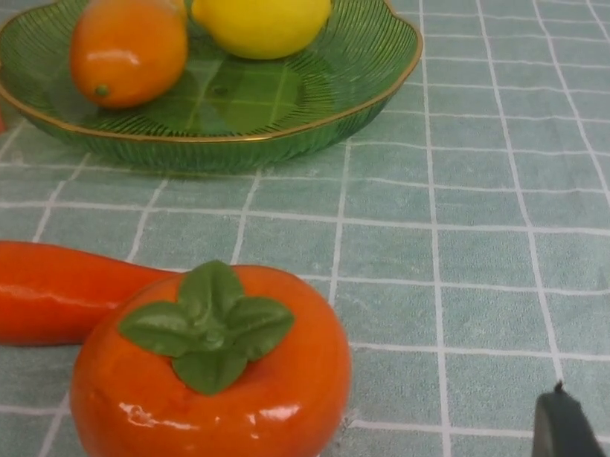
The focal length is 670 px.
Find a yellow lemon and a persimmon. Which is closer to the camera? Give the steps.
Yellow lemon: pixel (262, 28), depth ≈ 43.5 cm
Persimmon: pixel (209, 394), depth ≈ 19.4 cm
Depths: 19.4 < 43.5
Answer: persimmon
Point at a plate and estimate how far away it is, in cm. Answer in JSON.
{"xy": [248, 114], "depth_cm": 41.6}
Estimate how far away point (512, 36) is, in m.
0.52
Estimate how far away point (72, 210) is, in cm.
34.1
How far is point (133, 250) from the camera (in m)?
0.32
